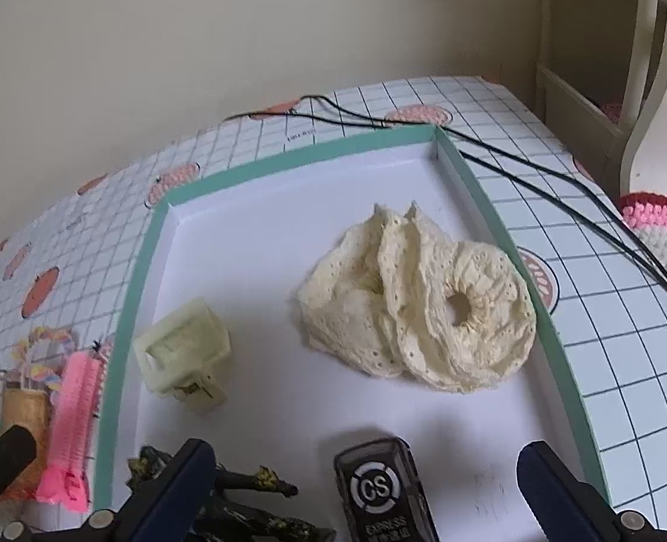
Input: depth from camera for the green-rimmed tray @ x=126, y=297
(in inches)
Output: 8.3 inches
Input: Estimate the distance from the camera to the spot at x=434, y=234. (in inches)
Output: 5.9 inches
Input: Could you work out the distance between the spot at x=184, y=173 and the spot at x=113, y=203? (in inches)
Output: 4.2 inches
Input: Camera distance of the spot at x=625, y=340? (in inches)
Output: 5.9 inches
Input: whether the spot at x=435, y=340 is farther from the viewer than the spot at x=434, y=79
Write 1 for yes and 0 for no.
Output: 0
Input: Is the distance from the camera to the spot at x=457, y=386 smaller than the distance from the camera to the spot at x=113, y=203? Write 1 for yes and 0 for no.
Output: 1
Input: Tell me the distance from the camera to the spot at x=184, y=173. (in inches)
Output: 14.5 inches
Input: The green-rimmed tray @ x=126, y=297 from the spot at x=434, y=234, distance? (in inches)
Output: 7.5 inches
